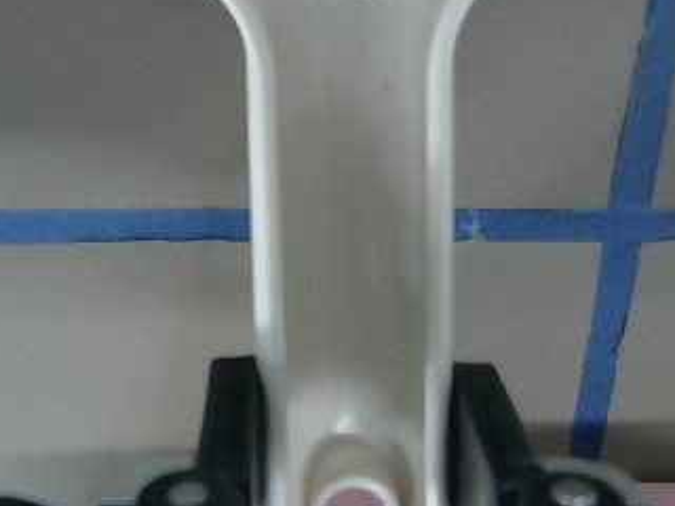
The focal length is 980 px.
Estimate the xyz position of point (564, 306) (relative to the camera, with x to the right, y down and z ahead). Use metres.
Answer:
(0.058, 0.014, 0.256)

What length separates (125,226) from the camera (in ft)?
0.78

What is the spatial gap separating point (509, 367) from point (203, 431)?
14.5 centimetres

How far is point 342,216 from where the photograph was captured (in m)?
0.15

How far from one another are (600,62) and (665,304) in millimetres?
69

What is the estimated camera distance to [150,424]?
0.864ft

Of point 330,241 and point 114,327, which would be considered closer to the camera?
point 330,241

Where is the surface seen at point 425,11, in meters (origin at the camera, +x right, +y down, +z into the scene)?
(0.013, -0.036, 0.144)

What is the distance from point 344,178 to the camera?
15.0 cm

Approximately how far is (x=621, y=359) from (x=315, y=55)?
152 millimetres

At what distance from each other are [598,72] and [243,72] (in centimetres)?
8.3

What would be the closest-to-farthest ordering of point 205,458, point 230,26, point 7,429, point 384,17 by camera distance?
point 205,458, point 384,17, point 230,26, point 7,429

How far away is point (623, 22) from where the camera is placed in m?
0.23

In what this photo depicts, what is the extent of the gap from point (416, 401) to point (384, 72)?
1.99 inches

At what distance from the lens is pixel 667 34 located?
8.94 inches

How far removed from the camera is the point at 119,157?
0.23 m

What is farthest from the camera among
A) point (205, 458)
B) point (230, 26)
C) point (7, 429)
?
point (7, 429)

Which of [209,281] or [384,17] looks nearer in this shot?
[384,17]

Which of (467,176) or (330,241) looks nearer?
(330,241)

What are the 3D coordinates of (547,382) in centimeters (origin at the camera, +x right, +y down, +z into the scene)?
(5.6, 3.4, 26.6)

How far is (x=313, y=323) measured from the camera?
0.15 metres

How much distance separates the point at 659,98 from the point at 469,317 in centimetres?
7.1

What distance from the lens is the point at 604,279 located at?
0.25m
